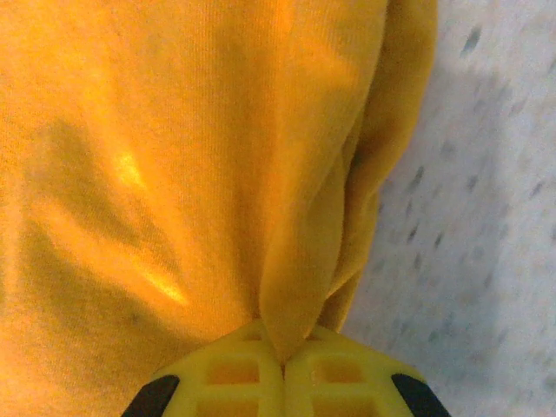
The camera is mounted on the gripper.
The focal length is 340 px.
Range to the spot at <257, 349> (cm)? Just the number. 7.3
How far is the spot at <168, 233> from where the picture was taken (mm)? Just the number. 91
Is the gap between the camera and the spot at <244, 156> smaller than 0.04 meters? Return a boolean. False
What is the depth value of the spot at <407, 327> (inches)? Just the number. 3.4
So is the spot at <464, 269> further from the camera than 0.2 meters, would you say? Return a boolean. False
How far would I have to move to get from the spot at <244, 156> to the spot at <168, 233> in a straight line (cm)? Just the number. 2.9
